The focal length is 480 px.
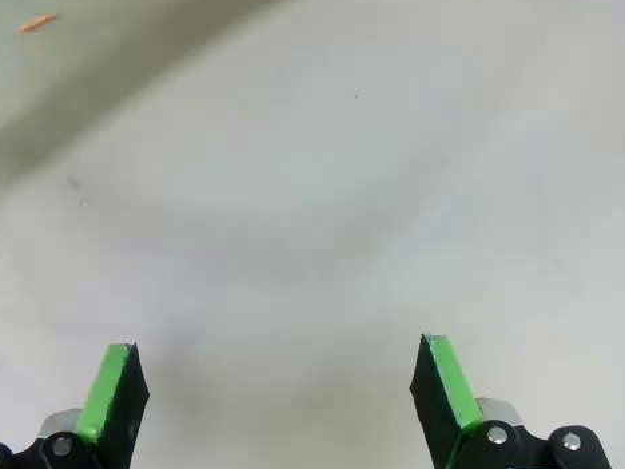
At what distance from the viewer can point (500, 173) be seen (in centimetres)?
23.6

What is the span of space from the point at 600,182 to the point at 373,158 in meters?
0.13

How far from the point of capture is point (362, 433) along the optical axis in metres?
0.23

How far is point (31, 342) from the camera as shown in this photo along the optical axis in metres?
0.24

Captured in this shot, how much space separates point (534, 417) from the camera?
8.95 inches

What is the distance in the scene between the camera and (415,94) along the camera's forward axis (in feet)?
0.79

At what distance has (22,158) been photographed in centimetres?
24.5

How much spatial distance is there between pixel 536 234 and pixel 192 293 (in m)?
0.18

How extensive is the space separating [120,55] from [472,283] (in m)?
0.23

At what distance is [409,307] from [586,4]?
21.2 centimetres

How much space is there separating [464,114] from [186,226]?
154 millimetres

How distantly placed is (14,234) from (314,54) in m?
0.20

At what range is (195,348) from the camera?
0.23 m

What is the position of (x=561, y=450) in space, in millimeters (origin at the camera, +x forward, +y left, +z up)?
(86, -53, -45)

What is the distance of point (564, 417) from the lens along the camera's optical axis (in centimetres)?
22.7

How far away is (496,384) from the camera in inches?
9.03

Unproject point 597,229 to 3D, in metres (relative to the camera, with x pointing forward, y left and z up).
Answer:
(0.232, -0.155, 0.002)

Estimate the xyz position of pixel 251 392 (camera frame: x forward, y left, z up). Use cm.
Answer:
(23.3, 2.9, -7.9)
